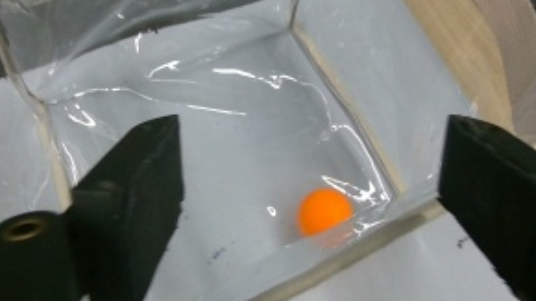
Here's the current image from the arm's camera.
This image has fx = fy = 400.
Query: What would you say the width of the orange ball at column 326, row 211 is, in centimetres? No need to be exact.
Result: 4 cm
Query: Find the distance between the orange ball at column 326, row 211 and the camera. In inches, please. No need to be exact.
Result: 12 in
